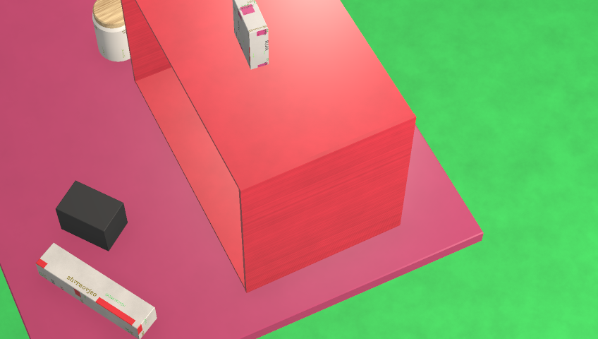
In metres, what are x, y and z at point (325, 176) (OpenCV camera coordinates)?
(0.039, 0.011, 1.934)

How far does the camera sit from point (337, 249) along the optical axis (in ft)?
7.066

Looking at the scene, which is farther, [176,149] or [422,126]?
[422,126]

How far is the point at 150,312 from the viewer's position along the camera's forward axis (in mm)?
2061

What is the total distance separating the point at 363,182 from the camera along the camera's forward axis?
6.581 ft

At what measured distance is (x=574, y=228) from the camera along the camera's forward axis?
290.3 cm

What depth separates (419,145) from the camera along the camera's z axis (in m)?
2.273

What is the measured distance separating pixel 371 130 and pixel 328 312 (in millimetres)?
958

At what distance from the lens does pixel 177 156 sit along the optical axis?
2251mm

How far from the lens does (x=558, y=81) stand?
10.197 feet

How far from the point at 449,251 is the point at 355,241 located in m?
0.159

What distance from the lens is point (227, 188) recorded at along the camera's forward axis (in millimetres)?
2219

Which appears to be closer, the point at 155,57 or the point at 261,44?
the point at 261,44

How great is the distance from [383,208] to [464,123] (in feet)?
3.206

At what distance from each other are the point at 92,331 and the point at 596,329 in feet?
3.856

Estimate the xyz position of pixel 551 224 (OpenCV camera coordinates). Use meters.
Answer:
(0.554, 0.120, 2.908)

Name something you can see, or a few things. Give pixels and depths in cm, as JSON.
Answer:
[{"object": "jar", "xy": [111, 30], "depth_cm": 228.0}]

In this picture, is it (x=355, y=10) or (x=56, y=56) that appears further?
(x=355, y=10)
